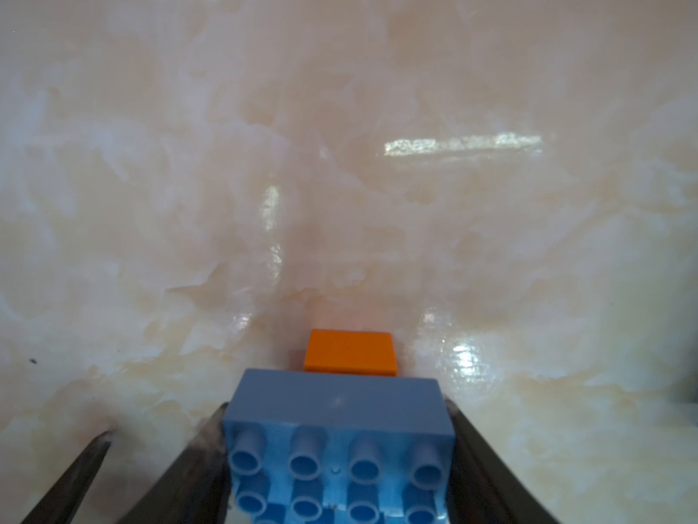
From the lens, the spot at pixel column 582, row 464 is about thirteen centimetres away.
The 3D distance between the spot at pixel column 346, row 277 and the spot at pixel column 153, row 289 comes to seven centimetres.
Seen from the camera, the spot at pixel column 153, row 289 lies at a depth of ten centimetres.
